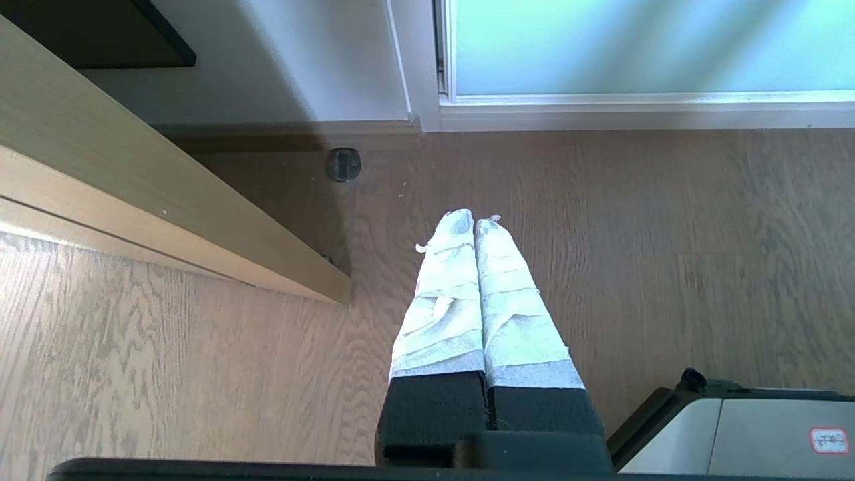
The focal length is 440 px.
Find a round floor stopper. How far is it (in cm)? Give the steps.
Location: (343, 165)
Edge pixels: (325, 165), (361, 165)
Size in pixels = 361 - 325 = 36 px
True size ≈ 6.4 cm
Distance = focal length × true size / size in pixels = 440 × 6.4 / 36 = 78.2 cm
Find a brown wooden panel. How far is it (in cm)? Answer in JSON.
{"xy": [133, 180], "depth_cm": 22.9}
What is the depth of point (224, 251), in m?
0.336
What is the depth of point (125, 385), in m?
0.691
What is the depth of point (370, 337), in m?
0.687
